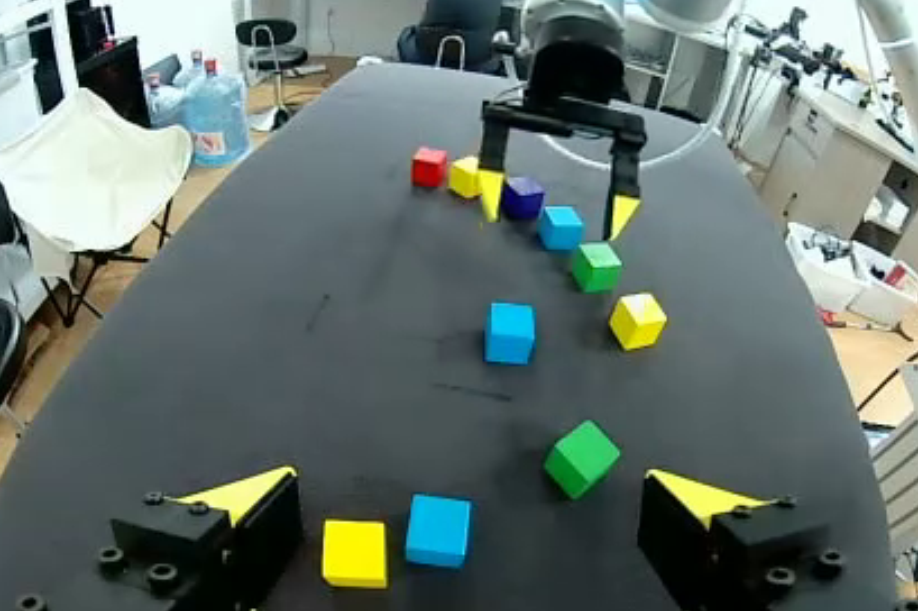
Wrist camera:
- Towing the yellow cube located at (x=638, y=317) and the blue cube located at (x=438, y=524) away from the lens together, is the blue cube located at (x=438, y=524) the trailing one?
- Yes.
- Which way do you tap the yellow cube located at (x=638, y=317), right or left in this view, to close the gap between it and the blue cube located at (x=438, y=524)?
- Left.
- If something is placed just left of the yellow cube located at (x=638, y=317) in the picture, is it on the side of the yellow cube located at (x=638, y=317) that faces the blue cube located at (x=438, y=524)?
- Yes.
- A robot ignoring depth compares the image sizes of the blue cube located at (x=438, y=524) and the yellow cube located at (x=638, y=317). Would it overestimate or underestimate the true size of the blue cube located at (x=438, y=524) relative to the yellow cube located at (x=638, y=317)?
- Overestimate.
- If a printer prints this photo starting from its top edge, which of the yellow cube located at (x=638, y=317) or the green cube located at (x=584, y=452) gets printed first?
- The yellow cube.
